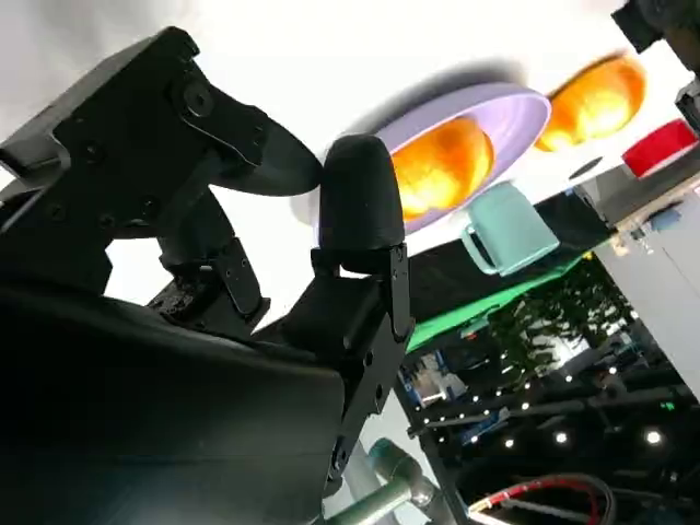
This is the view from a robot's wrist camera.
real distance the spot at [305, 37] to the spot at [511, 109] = 19.8cm
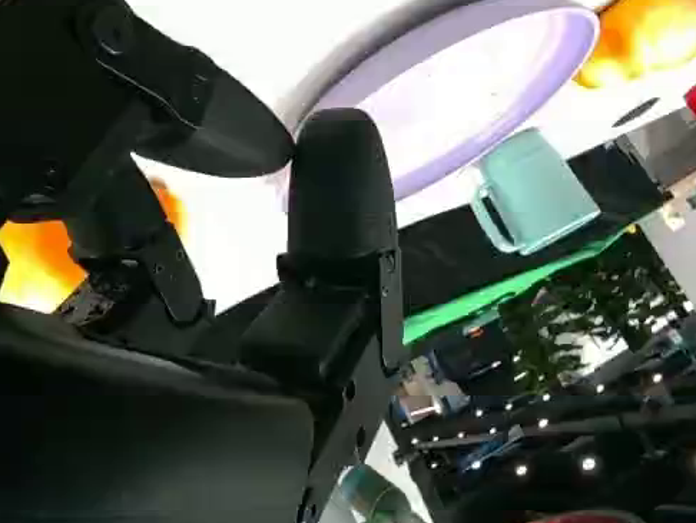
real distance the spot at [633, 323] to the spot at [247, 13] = 457.9cm
